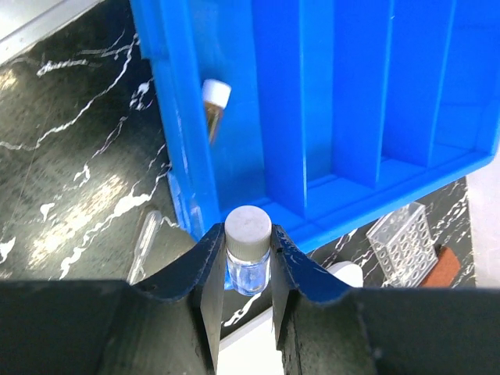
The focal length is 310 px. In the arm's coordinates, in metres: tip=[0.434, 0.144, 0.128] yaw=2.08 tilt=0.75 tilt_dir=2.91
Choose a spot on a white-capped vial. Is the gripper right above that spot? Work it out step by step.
White-capped vial: at (247, 226)
Spot straight below the gripper: (247, 229)
Gap right in the picture: about -0.005 m
Gap up in the picture: about 0.007 m
Picture right, in the arm's axes = (cos(yaw), sin(yaw)) = (cos(2.08), sin(2.08)) = (-0.487, 0.873)
Picture up, in the arm's axes = (-sin(yaw), cos(yaw)) = (-0.873, -0.487)
Move = gap right * picture right + gap up * picture up = -0.005 * (-0.487, 0.873) + 0.007 * (-0.873, -0.487) = (-0.004, -0.008) m
New position = tip + move = (0.434, 0.144) + (-0.004, -0.008) = (0.430, 0.136) m
Length of the move = sqrt((-0.004)^2 + (-0.008)^2) = 0.009 m
Lined up (within 0.02 m)? 0.009 < 0.02, so yes
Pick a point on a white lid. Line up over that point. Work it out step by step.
White lid: at (216, 90)
Spot straight below the gripper: (247, 229)
Gap right in the picture: about 0.028 m, after correcting for the viewing angle (in raw pixels, the point is left of the landing spot)
Gap up in the picture: about 0.064 m
Picture right, in the arm's axes = (cos(yaw), sin(yaw)) = (cos(2.08), sin(2.08)) = (-0.487, 0.873)
Picture up, in the arm's axes = (-sin(yaw), cos(yaw)) = (-0.873, -0.487)
Move = gap right * picture right + gap up * picture up = 0.028 * (-0.487, 0.873) + 0.064 * (-0.873, -0.487) = (-0.070, -0.007) m
New position = tip + move = (0.434, 0.144) + (-0.070, -0.007) = (0.364, 0.137) m
Length of the move = sqrt((-0.070)^2 + (-0.007)^2) = 0.070 m
Lined up to begin with (within 0.02 m)? 0.070 >= 0.02, so no
